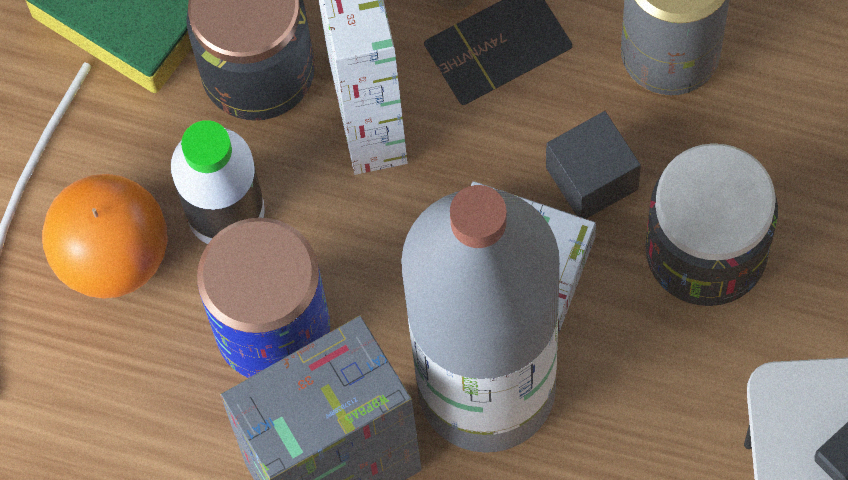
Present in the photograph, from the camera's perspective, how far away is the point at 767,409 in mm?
1579

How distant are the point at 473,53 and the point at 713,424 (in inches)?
11.75

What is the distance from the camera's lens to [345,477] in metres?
1.629

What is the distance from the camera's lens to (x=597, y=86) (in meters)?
1.795

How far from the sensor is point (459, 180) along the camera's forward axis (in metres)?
1.776

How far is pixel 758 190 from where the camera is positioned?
1663 mm

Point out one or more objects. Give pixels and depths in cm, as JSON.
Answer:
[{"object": "card", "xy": [496, 46], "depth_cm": 180.7}, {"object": "jar", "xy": [711, 224], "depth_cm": 165.6}]

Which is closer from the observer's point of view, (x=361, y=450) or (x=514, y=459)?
(x=361, y=450)

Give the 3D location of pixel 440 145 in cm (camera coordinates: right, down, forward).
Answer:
(1.1, -6.2, 178.5)

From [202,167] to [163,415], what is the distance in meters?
0.171

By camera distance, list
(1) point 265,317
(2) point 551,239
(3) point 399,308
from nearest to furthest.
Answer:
(2) point 551,239, (1) point 265,317, (3) point 399,308

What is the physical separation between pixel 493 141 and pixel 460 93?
4.1cm

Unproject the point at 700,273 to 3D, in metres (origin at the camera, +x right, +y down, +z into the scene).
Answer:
(0.171, 0.021, 1.678)

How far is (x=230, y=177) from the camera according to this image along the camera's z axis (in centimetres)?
168.2

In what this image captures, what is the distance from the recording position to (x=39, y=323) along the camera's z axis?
1752mm

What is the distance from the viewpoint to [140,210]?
5.601ft

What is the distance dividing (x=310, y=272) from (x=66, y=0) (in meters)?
0.289
